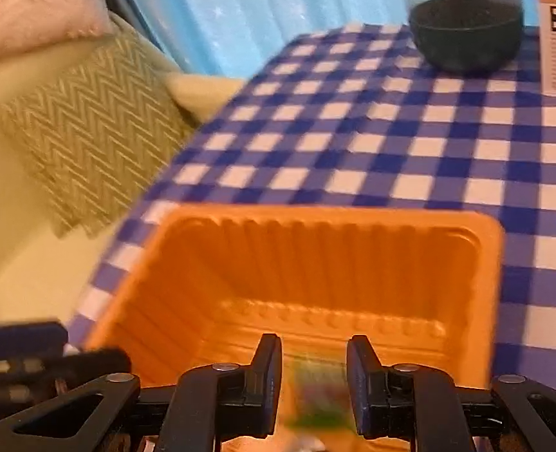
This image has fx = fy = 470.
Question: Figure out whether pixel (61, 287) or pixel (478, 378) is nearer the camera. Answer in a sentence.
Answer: The nearer one is pixel (478, 378).

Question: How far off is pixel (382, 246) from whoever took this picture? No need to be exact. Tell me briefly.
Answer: Maybe 264 mm.

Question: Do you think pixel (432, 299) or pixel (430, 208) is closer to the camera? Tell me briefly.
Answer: Pixel (432, 299).

